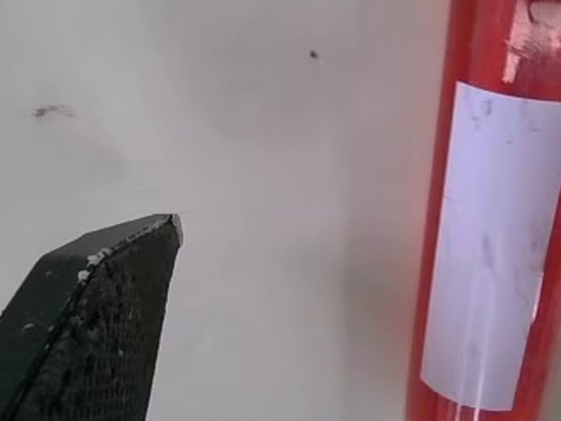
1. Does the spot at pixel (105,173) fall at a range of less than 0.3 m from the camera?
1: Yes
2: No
1
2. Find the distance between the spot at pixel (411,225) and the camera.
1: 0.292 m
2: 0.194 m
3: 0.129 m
3
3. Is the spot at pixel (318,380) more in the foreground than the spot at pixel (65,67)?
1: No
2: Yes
1
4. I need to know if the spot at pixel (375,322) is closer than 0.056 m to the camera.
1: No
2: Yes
1
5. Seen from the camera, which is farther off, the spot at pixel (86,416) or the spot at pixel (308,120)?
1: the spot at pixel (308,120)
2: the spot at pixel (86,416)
1
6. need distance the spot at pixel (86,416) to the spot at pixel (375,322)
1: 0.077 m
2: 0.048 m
1
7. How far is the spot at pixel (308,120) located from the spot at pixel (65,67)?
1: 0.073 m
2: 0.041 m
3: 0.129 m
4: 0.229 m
2
